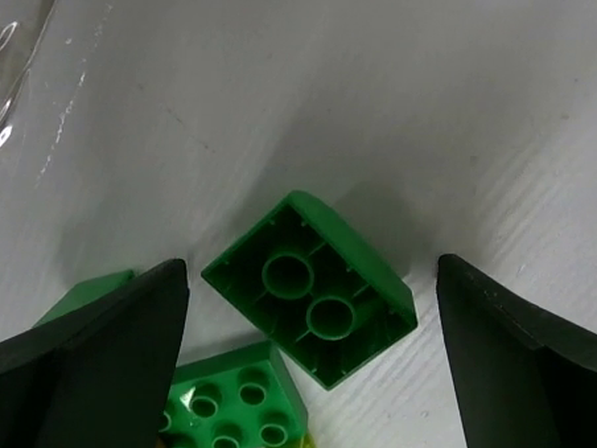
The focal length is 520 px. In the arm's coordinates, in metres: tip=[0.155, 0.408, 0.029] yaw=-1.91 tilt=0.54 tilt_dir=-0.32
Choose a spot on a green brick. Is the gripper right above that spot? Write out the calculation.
Green brick: at (303, 276)
Going straight down, the gripper lands at: (311, 269)
Error right in the image ≈ -0.002 m
Error up in the image ≈ 0.005 m
Image right, in the arm's axes = (cos(yaw), sin(yaw)) = (cos(-1.91), sin(-1.91)) = (-0.333, -0.943)
Image up, in the arm's axes = (-sin(yaw), cos(yaw)) = (0.943, -0.333)
Move = error right * image right + error up * image up = -0.002 * (-0.333, -0.943) + 0.005 * (0.943, -0.333) = (0.005, 0.000) m
Goal = tip + move = (0.155, 0.408) + (0.005, 0.000) = (0.160, 0.408) m
Distance to move = sqrt(0.005^2 + 0.000^2) = 0.005 m
Lined up (within 0.02 m)? 0.005 < 0.02, so yes
